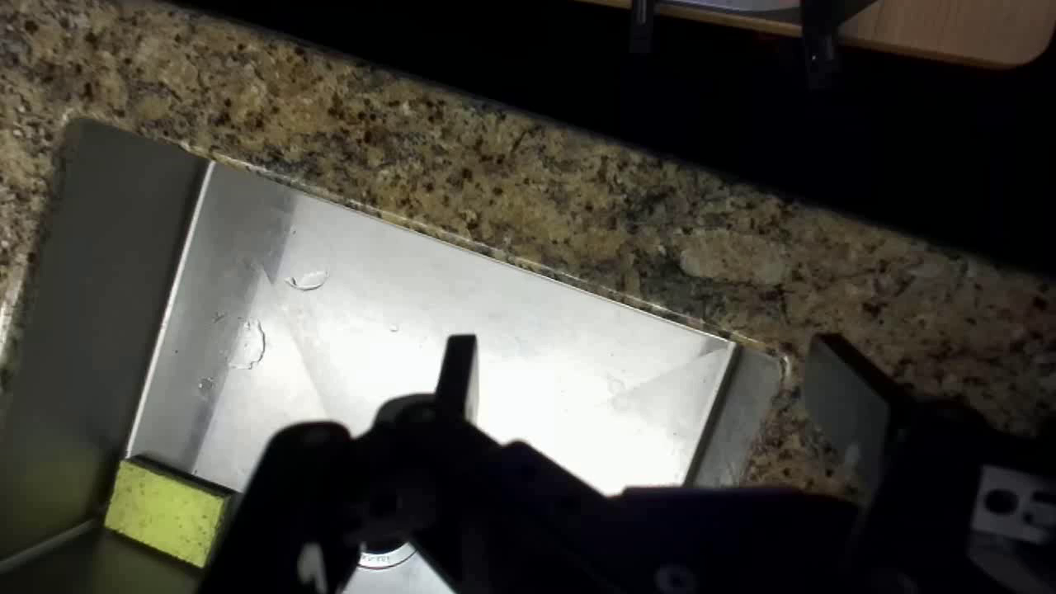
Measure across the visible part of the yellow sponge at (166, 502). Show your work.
Actual size ≈ 7.6 cm
Edges: (152, 547), (176, 475)
Size in pixels = √((176 - 152)² + (547 - 475)²) = 76 px
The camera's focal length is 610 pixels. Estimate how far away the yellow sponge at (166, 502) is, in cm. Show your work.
Distance = focal length × actual size / size in pixels = 610 × 7.6 / 76 = 61.0 cm
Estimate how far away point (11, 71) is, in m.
0.434
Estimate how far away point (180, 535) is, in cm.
59.2
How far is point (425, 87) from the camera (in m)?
0.387
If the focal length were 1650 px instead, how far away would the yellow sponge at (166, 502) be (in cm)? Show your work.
Distance = focal length × actual size / size in pixels = 1650 × 7.6 / 76 = 165.0 cm
